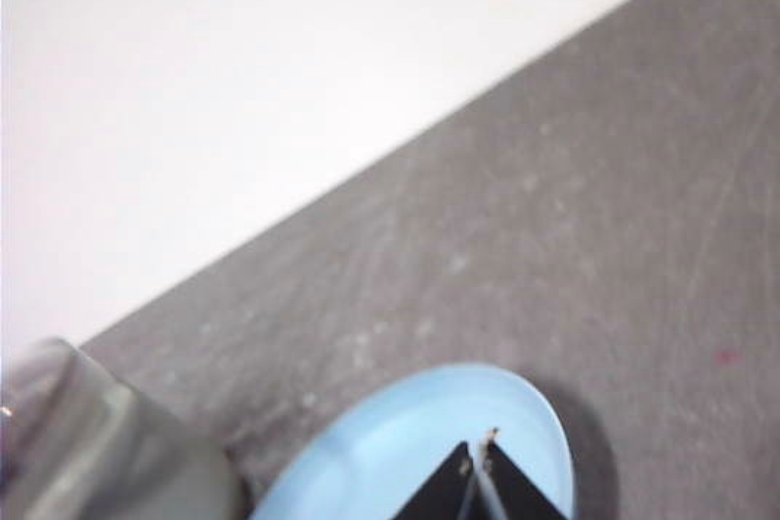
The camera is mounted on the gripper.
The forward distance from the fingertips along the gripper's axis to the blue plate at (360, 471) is 19.8 cm.
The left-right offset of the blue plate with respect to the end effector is 6.5 cm to the left.
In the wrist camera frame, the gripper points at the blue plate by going down.
